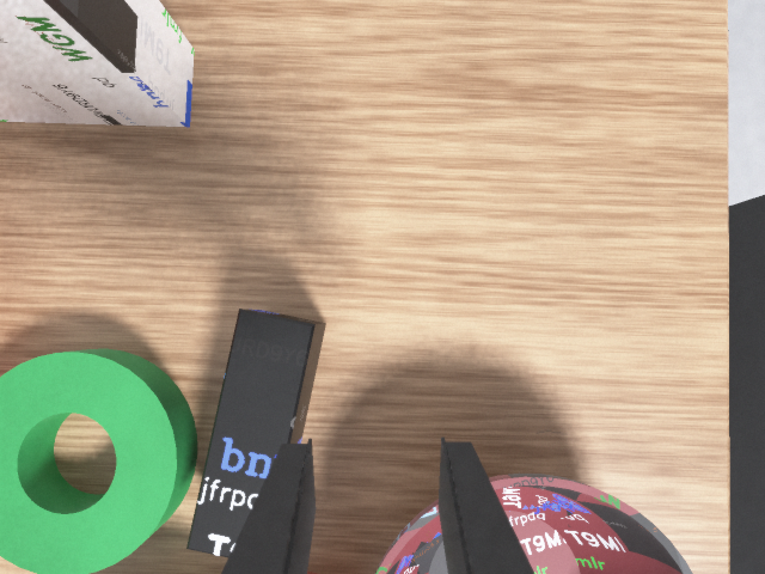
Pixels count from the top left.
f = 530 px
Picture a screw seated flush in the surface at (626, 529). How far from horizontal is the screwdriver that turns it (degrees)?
22
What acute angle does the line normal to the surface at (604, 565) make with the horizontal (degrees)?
38
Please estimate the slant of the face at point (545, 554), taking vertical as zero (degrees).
90
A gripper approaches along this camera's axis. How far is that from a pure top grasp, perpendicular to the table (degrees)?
3
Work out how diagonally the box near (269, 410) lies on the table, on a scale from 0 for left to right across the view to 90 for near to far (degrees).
78
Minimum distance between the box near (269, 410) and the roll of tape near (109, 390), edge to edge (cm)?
1
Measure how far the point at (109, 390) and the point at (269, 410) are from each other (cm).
6
